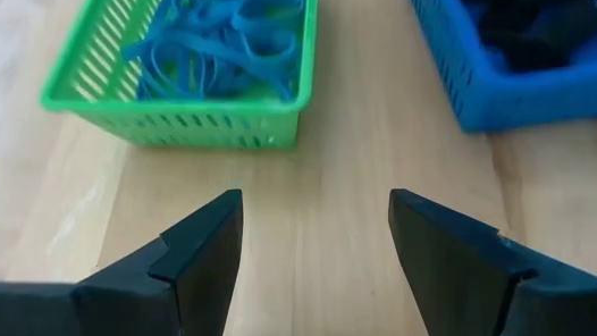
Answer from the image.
Is the gripper's aim off the green basket at pixel <250, 122> by no more than 0.04m? Write 1 for yes and 0 for no. -> 1
Which direction along each gripper axis, and how far, to get the fingertips on the blue basket at pixel <499, 100>? -> 0.074m right, 0.024m up, 0.043m forward
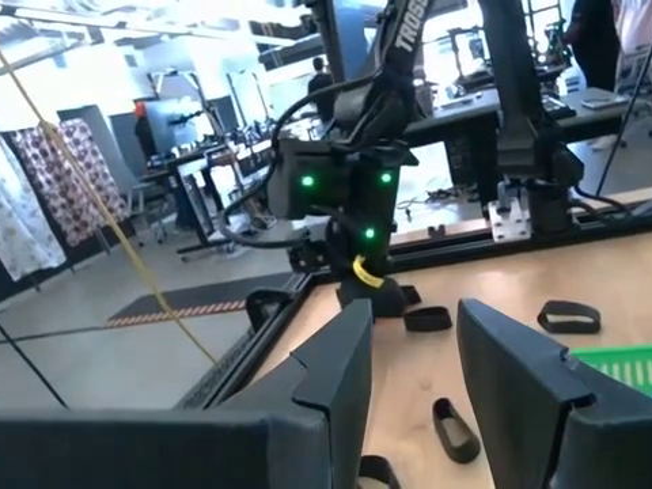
Which direction along each gripper axis, and how far, to get the fingertips on the green basket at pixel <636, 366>? -> 0.163m right, 0.120m down, 0.154m forward
